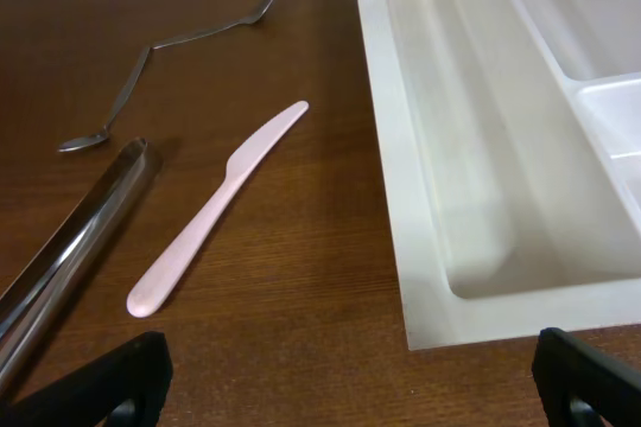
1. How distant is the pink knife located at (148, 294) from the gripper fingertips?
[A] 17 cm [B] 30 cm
A
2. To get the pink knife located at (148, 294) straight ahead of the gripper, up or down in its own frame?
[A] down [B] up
A
